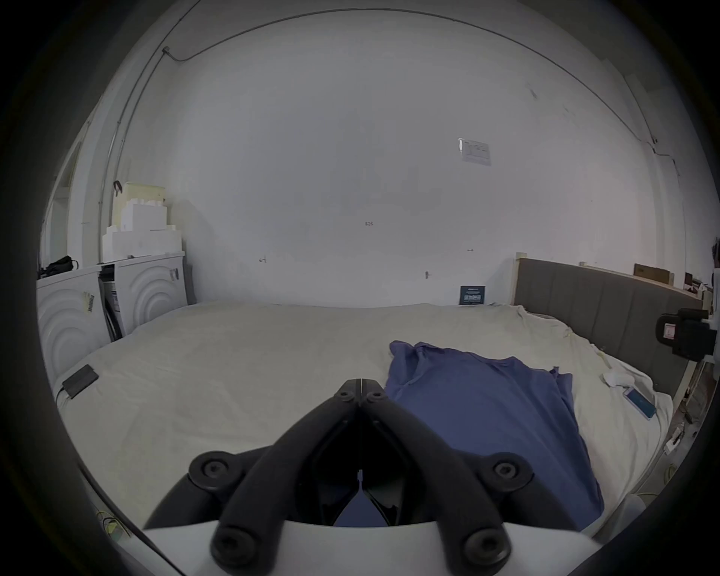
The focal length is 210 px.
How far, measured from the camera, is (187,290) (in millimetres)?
1199

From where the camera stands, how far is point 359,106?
38.74 inches

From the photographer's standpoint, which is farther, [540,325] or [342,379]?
[540,325]

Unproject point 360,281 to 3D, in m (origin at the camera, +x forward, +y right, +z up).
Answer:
(1.203, -0.002, 0.039)

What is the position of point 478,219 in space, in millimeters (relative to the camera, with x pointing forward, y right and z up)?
(1108, 704, 417)

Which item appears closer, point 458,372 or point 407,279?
point 458,372

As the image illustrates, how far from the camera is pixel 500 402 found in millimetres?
368

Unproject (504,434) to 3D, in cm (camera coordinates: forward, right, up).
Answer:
(28.1, 27.6, -28.1)

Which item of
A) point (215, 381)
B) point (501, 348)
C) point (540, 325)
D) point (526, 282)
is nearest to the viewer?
point (215, 381)

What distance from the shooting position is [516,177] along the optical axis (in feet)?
3.386

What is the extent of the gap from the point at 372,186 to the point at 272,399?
109.9cm

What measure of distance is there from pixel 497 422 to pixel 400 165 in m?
1.226

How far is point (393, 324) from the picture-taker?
88.2 centimetres

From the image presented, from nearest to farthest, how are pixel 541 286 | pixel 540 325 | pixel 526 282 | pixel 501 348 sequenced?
pixel 501 348, pixel 540 325, pixel 541 286, pixel 526 282

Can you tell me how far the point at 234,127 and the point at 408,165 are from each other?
3.987ft

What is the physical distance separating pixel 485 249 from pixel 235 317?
4.686 feet

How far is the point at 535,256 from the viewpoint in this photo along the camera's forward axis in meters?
1.129

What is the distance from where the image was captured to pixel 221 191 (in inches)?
43.79

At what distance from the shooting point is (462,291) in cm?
119.6

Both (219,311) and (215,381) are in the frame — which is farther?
(219,311)

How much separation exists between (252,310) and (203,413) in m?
0.748

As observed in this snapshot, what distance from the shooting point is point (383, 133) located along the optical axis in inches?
40.29

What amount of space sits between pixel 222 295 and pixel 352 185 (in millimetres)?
1098
